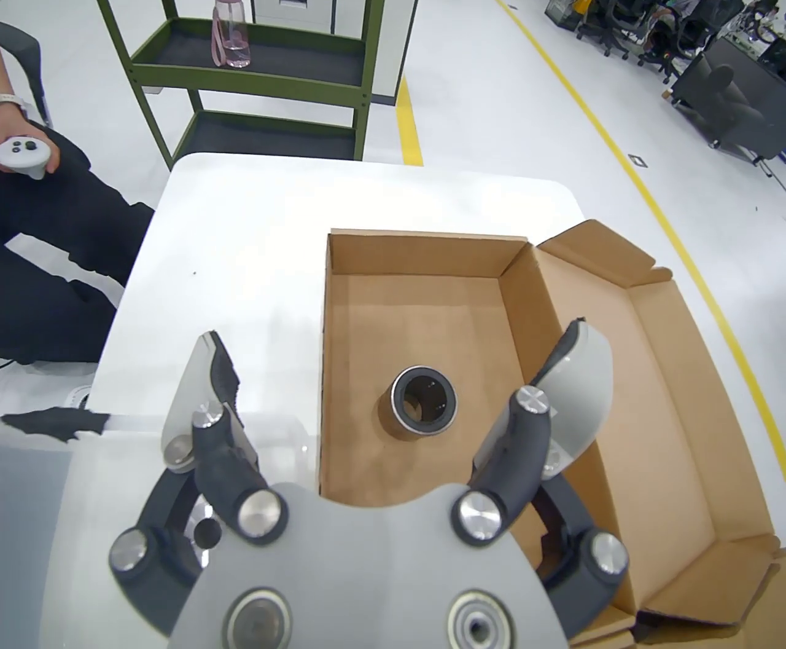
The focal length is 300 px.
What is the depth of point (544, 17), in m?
2.758
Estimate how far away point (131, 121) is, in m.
1.282
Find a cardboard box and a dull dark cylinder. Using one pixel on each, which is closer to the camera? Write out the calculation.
Cardboard box: pixel (481, 310), depth ≈ 33.3 cm
Dull dark cylinder: pixel (419, 404), depth ≈ 26.1 cm
Comparison: 26.1 < 33.3
Closer: dull dark cylinder
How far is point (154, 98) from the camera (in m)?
1.385
